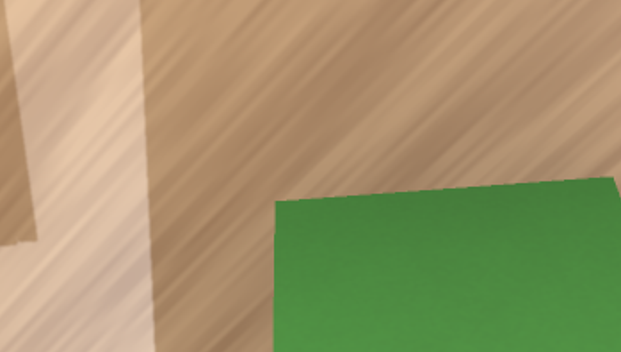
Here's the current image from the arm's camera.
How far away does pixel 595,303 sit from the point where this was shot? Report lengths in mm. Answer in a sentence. The distance from the camera to pixel 595,303 is 113 millimeters.
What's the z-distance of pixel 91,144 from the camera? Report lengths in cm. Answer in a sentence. From the lens, pixel 91,144 is about 12.6 centimeters away.
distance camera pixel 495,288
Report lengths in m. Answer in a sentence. The distance between the lens and pixel 495,288 is 0.116 meters.
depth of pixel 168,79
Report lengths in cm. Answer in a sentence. Pixel 168,79 is at a depth of 12.2 centimeters.
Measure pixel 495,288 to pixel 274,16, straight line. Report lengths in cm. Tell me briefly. Straight-line distance, pixel 495,288 to pixel 274,16: 3.2 centimeters.
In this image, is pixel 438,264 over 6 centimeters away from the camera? Yes.
